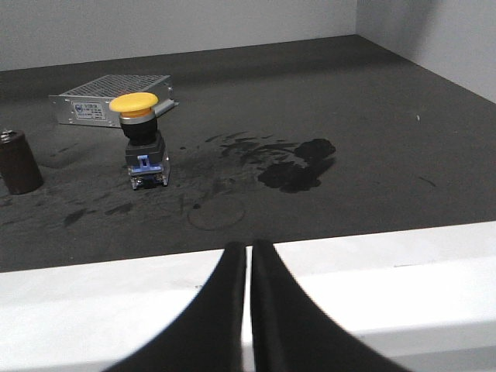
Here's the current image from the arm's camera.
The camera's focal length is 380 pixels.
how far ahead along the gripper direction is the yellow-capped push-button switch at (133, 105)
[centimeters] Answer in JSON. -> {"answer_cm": 20}
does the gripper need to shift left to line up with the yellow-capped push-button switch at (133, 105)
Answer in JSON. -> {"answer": true}
